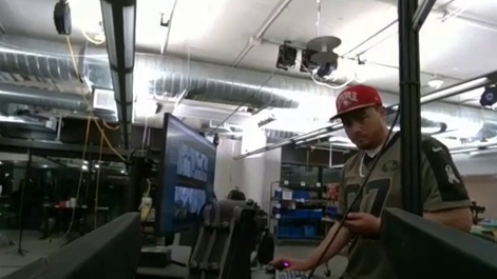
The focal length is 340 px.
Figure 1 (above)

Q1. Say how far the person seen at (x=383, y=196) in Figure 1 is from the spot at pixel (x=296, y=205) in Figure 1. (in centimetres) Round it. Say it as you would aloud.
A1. Four hundred eighty-four centimetres

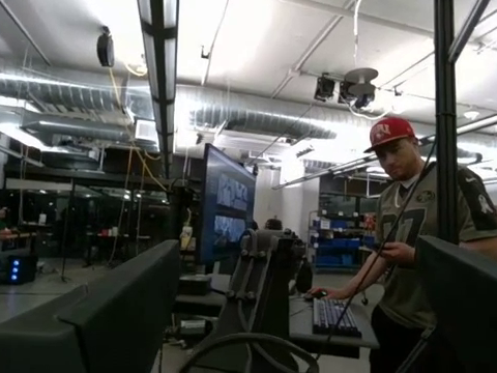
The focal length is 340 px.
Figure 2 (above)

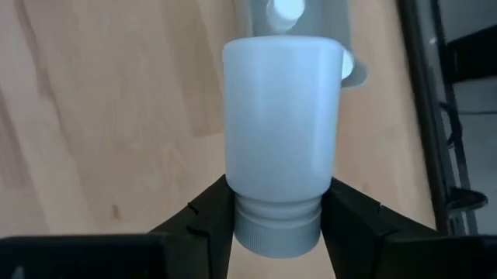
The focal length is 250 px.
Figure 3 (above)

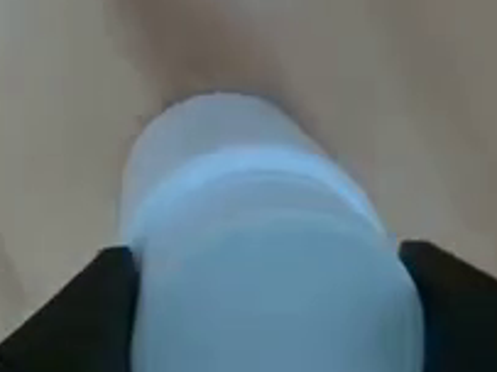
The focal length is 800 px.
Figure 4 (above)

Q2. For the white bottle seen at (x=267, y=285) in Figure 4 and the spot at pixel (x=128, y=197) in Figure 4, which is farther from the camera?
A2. The spot at pixel (x=128, y=197) in Figure 4

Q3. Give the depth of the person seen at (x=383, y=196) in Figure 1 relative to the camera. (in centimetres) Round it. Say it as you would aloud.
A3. One hundred fifteen centimetres

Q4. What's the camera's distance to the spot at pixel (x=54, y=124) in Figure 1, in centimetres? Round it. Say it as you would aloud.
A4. Five hundred sixty-six centimetres

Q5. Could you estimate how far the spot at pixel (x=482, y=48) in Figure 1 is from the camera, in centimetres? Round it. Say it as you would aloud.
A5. Three hundred ninety-eight centimetres

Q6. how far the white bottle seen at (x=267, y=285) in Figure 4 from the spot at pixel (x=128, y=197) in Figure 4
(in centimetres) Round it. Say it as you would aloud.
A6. Five centimetres

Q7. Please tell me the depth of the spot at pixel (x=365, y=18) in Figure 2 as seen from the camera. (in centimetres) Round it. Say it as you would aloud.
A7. Three hundred four centimetres

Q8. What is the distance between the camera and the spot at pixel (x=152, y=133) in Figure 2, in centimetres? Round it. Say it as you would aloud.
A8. Five hundred sixteen centimetres

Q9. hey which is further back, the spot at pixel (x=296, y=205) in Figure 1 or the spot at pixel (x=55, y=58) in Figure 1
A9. The spot at pixel (x=296, y=205) in Figure 1

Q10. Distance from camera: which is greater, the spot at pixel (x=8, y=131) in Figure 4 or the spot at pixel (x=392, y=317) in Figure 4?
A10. The spot at pixel (x=8, y=131) in Figure 4

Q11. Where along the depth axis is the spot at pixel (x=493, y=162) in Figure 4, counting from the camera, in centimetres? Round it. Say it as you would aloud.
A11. Seventeen centimetres

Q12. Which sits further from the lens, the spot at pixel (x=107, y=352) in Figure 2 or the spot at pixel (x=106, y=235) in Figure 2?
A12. The spot at pixel (x=106, y=235) in Figure 2

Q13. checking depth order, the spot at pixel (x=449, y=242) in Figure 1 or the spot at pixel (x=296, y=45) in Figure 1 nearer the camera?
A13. The spot at pixel (x=449, y=242) in Figure 1

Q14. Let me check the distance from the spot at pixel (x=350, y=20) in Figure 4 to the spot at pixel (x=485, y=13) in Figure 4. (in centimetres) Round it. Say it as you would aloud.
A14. Three centimetres

